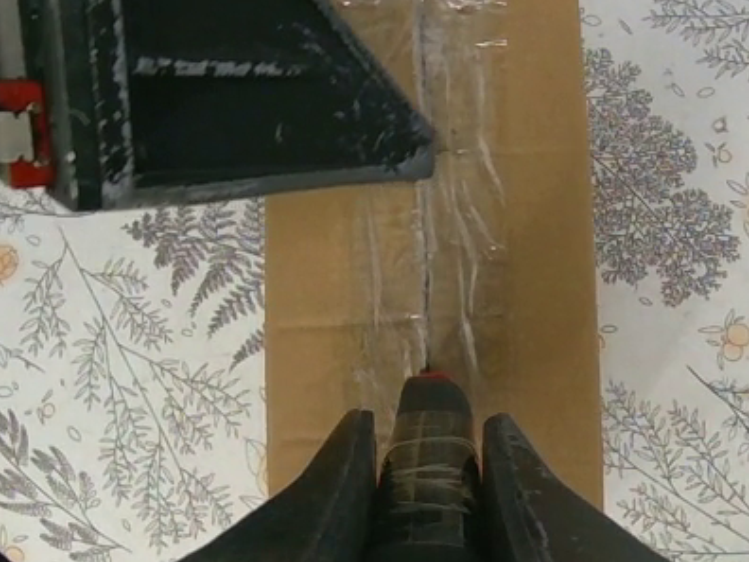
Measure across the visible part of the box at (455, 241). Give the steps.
Physical size ≈ 9.4 cm
Endpoints: (267, 241), (592, 241)
Apparent size = 592 - 267 = 325 px
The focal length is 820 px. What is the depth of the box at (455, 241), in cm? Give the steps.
Depth = focal length * physical size / apparent size = 820 * 9.4 / 325 = 23.7 cm
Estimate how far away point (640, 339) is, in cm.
34.8
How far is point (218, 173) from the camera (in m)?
0.159
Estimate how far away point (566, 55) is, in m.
0.240
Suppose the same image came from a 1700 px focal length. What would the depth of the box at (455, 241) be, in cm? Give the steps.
Depth = focal length * physical size / apparent size = 1700 * 9.4 / 325 = 49.2 cm
